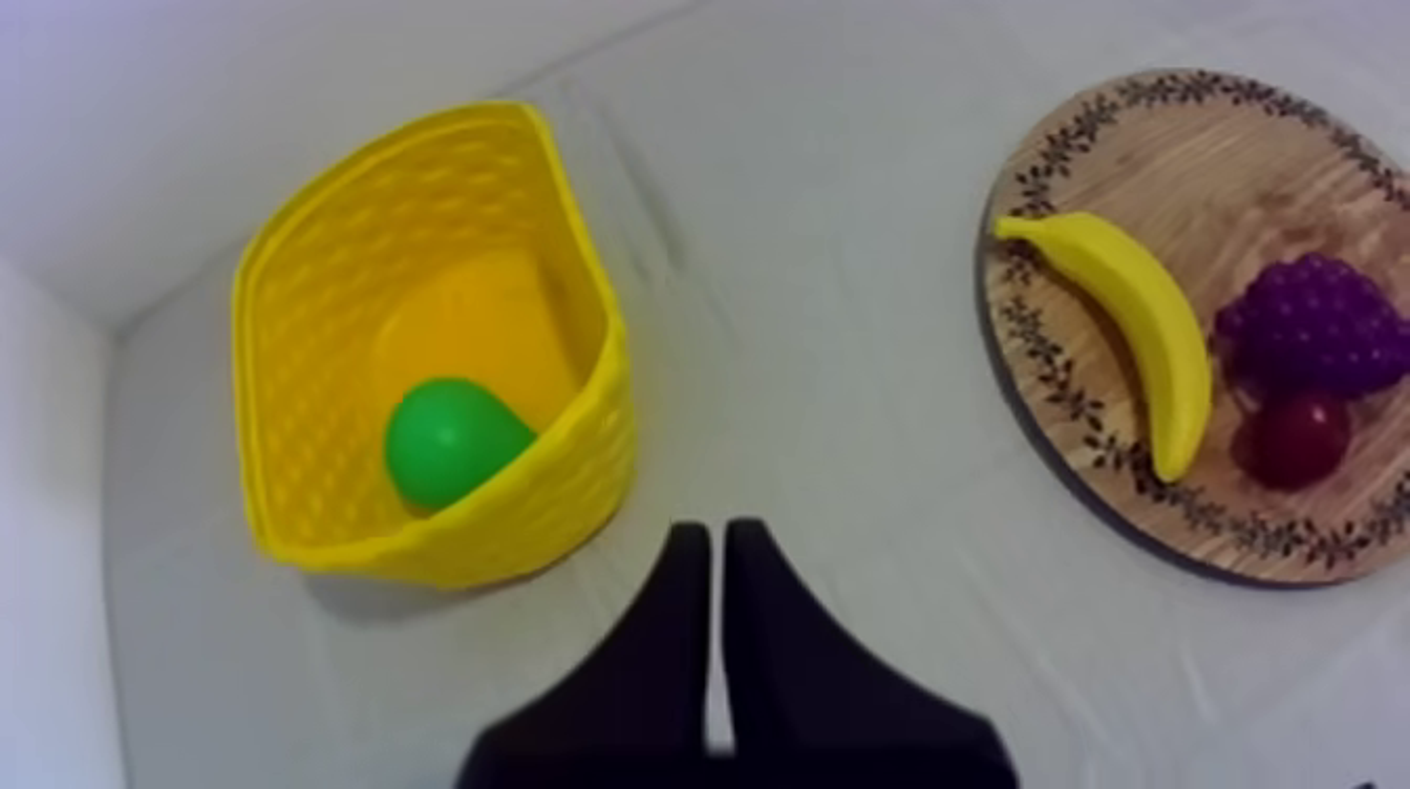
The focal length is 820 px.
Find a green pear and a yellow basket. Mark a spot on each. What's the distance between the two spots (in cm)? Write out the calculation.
Green pear: pixel (452, 441), depth ≈ 37.1 cm
Yellow basket: pixel (336, 252), depth ≈ 41.3 cm
Offset in the image plane ≈ 13.2 cm
Depth offset = 41.3 - 37.1 = 4.2 cm
Distance = sqrt(offset in the image plane^2 + depth offset^2) = sqrt(13.2^2 + 4.2^2) = 13.9 cm
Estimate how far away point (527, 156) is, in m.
0.393
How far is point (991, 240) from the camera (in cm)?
41.0
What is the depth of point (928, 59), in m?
0.491
